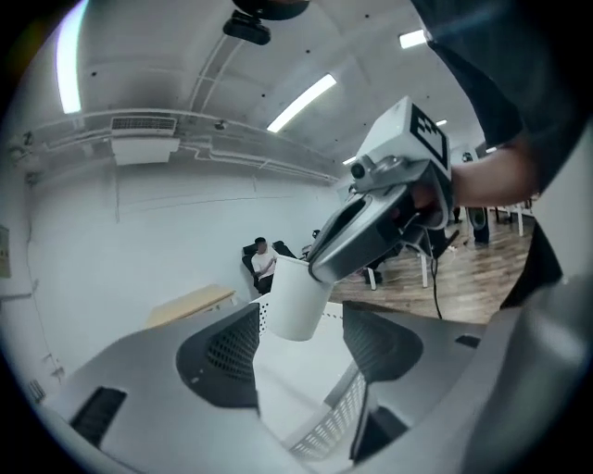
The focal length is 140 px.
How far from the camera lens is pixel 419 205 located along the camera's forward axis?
0.10 metres

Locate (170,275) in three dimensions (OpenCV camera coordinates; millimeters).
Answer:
(-1887, 584, 1599)

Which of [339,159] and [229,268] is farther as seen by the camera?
[339,159]

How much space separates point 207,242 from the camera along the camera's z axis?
210.5 cm

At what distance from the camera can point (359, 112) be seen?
2.78m

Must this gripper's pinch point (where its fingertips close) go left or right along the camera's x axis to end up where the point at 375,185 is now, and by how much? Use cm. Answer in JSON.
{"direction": "right", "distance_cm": 7.2}

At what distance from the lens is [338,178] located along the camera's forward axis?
17.830 feet

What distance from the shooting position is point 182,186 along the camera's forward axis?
1901 mm

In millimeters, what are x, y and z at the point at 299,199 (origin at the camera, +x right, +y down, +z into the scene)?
(21, -1099, 4122)

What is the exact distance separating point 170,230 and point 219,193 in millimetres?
1117

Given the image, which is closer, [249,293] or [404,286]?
[404,286]

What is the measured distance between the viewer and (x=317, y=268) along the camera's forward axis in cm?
11.8

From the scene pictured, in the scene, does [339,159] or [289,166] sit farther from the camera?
[339,159]

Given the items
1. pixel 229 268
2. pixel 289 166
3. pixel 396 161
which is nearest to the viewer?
pixel 396 161

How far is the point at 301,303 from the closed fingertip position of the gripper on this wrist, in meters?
0.02

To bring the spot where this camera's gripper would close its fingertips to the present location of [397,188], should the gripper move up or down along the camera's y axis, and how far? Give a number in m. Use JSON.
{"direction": "up", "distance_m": 0.096}

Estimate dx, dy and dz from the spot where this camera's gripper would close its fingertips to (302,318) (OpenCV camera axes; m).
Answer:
(-0.005, 0.029, 0.017)

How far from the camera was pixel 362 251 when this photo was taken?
0.366 ft

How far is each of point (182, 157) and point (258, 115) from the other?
1.69m

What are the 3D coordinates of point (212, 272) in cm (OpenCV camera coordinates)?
(-143.5, 61.2, 207.5)

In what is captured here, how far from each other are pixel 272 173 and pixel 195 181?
2.00 metres

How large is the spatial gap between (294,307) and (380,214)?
4.53 inches

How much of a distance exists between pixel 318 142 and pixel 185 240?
4.40 metres

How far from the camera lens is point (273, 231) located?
3183 mm

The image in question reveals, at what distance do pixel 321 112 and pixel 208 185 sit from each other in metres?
2.98

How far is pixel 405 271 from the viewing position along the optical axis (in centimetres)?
188.9

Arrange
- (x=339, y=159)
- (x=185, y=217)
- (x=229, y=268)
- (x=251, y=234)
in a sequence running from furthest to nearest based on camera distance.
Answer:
(x=339, y=159) → (x=251, y=234) → (x=229, y=268) → (x=185, y=217)
